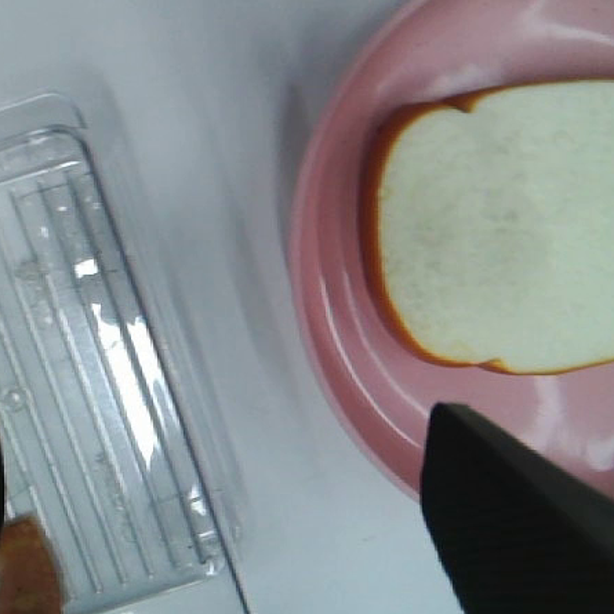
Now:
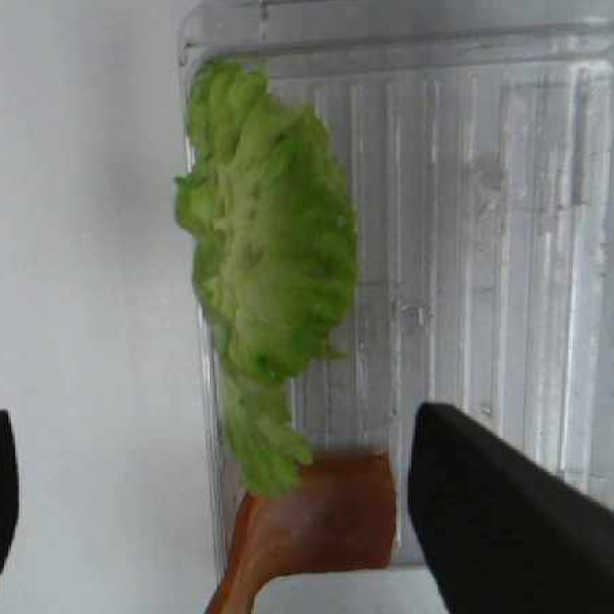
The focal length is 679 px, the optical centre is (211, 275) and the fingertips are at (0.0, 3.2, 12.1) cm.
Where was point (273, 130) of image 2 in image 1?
out of view
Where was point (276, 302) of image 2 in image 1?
out of view
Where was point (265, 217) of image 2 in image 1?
out of view
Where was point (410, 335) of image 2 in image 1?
[15, 411]
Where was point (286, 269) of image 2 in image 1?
out of view
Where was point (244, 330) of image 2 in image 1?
out of view
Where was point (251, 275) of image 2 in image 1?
out of view
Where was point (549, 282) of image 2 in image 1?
[109, 340]
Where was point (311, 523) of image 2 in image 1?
out of view
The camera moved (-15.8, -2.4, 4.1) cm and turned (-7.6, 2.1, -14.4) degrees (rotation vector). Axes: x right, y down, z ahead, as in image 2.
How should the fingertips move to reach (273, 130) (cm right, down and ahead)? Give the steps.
In image 1: out of view, so can't triangulate
Depth by eye ≈ 19.4 cm
Right of the camera = (x − centre x) × depth / focal length = (273 − 211) × 19.4 / 679 = 1.8 cm
Down from the camera = (y − centre y) × depth / focal length = (130 − 275) × 19.4 / 679 = -4.1 cm
From the fingertips = (right, down, depth) − fingertips = (1.8, -4.1, 19.4) − (0.0, 3.2, 12.1) = (1.8, -7.3, 7.3) cm
Between the fingers? no
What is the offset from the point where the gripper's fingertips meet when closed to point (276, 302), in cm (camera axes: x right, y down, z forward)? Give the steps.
In image 1: out of view, so can't triangulate
Depth by eye ≈ 21.3 cm
Right of the camera = (x − centre x) × depth / focal length = (276 − 211) × 21.3 / 679 = 2.0 cm
Down from the camera = (y − centre y) × depth / focal length = (302 − 275) × 21.3 / 679 = 0.8 cm
From the fingertips = (right, down, depth) − fingertips = (2.0, 0.8, 21.3) − (0.0, 3.2, 12.1) = (2.0, -2.4, 9.2) cm
Between the fingers? no
